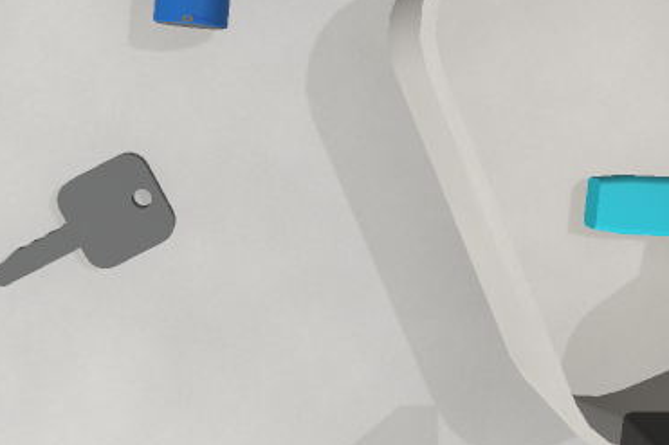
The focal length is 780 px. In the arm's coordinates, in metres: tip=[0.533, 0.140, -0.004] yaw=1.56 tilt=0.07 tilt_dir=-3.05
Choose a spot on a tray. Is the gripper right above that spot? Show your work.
Tray: pixel (648, 83)
Going straight down, the gripper lands at: (278, 341)
Gap right in the image ≈ 0.074 m
Gap up in the image ≈ 0.055 m
Image right, in the arm's axes = (cos(yaw), sin(yaw)) = (cos(1.56), sin(1.56)) = (0.011, 1.000)
Image up, in the arm's axes = (-sin(yaw), cos(yaw)) = (-1.000, 0.011)
Move = gap right · image right + gap up · image up = 0.074 · (0.011, 1.000) + 0.055 · (-1.000, 0.011) = (-0.054, 0.075) m
New position = tip + move = (0.533, 0.140) + (-0.054, 0.075) = (0.479, 0.215) m
Length of the move = √((-0.054)² + 0.075²) = 0.092 m
Lined up (within 0.02 m)? 0.092 ≥ 0.02, so no
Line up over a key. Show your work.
Key: pixel (98, 220)
Going straight down, the gripper lands at: (278, 341)
Gap right in the image ≈ -0.036 m
Gap up in the image ≈ 0.028 m
Image right, in the arm's axes = (cos(yaw), sin(yaw)) = (cos(1.56), sin(1.56)) = (0.011, 1.000)
Image up, in the arm's axes = (-sin(yaw), cos(yaw)) = (-1.000, 0.011)
Move = gap right · image right + gap up · image up = -0.036 · (0.011, 1.000) + 0.028 · (-1.000, 0.011) = (-0.028, -0.036) m
New position = tip + move = (0.533, 0.140) + (-0.028, -0.036) = (0.505, 0.104) m
Length of the move = √((-0.028)² + (-0.036)²) = 0.046 m
Lined up before moving (within 0.02 m)? 0.046 ≥ 0.02, so no
